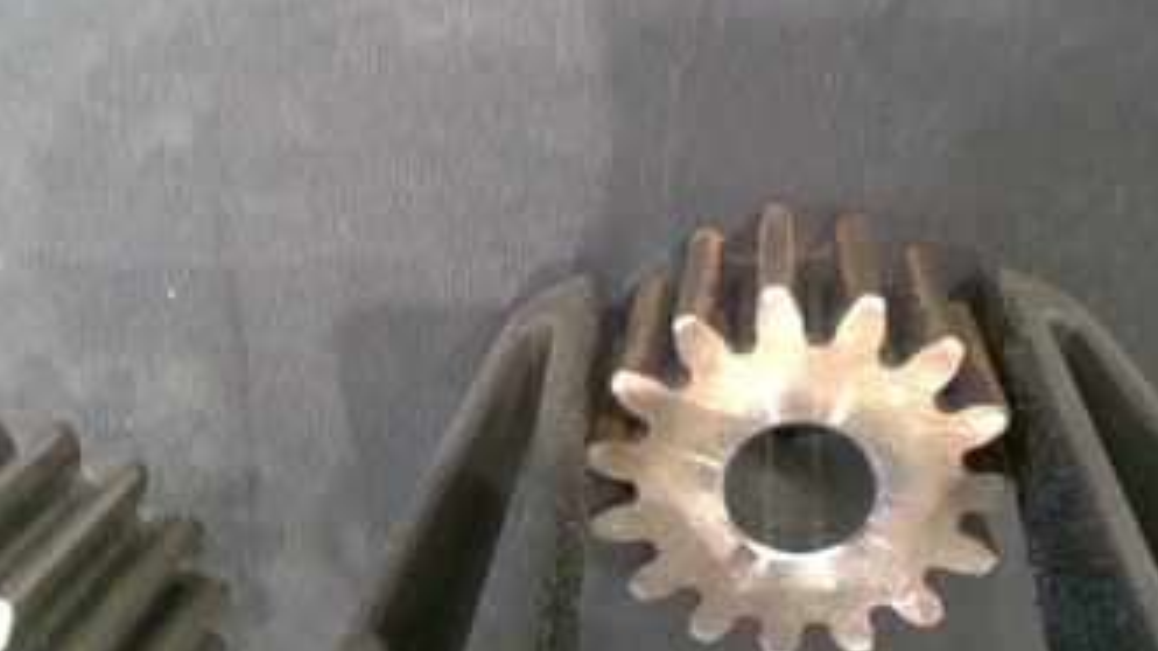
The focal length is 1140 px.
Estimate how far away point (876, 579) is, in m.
0.114
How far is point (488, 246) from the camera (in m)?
0.126
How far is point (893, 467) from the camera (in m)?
0.108
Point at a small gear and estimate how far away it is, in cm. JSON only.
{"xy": [795, 400], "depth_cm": 10.5}
